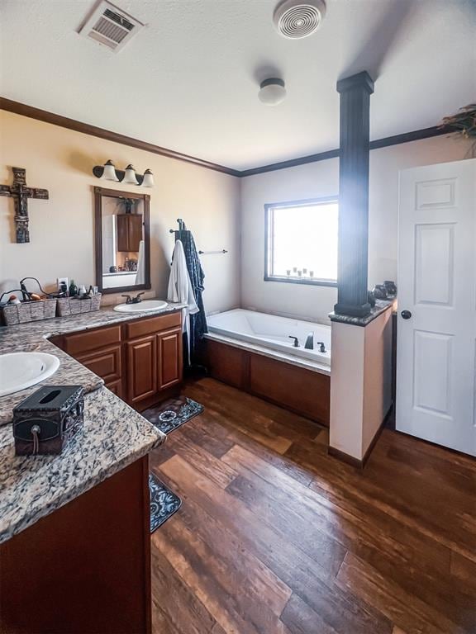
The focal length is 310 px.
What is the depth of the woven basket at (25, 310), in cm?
223.8
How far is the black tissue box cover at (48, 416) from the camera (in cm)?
80.3
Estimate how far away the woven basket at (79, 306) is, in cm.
253.5
